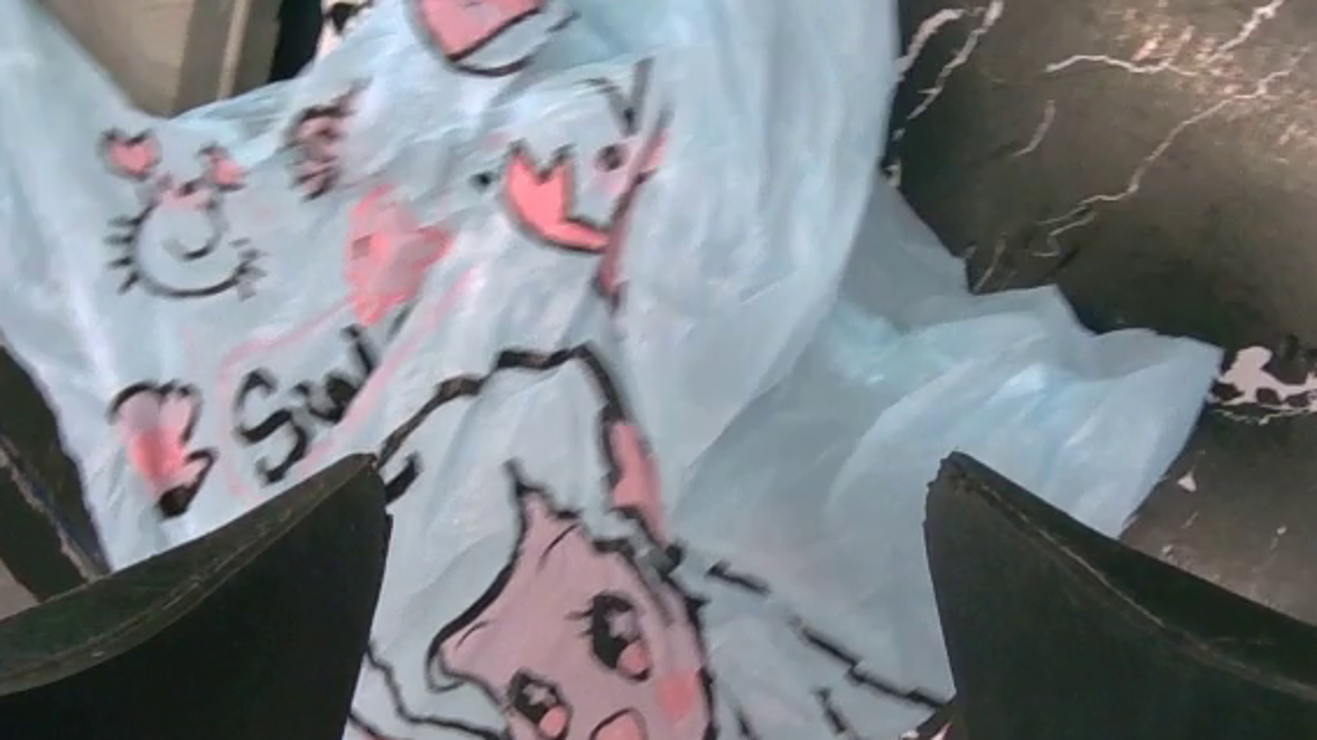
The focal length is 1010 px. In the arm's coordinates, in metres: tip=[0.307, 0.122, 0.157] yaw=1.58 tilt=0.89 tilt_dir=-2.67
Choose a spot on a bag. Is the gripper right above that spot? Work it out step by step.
Bag: at (524, 257)
Spot straight below the gripper: (822, 402)
Offset right in the picture ≈ -0.065 m
Offset up in the picture ≈ 0.031 m
Picture right, in the arm's axes = (cos(yaw), sin(yaw)) = (cos(1.58), sin(1.58)) = (-0.009, 1.000)
Picture up, in the arm's axes = (-sin(yaw), cos(yaw)) = (-1.000, -0.009)
Move = offset right * picture right + offset up * picture up = -0.065 * (-0.009, 1.000) + 0.031 * (-1.000, -0.009) = (-0.030, -0.065) m
New position = tip + move = (0.307, 0.122) + (-0.030, -0.065) = (0.277, 0.057) m
Distance to move = sqrt((-0.030)^2 + (-0.065)^2) = 0.072 m
Lined up (within 0.02 m)? 0.072 >= 0.02, so no
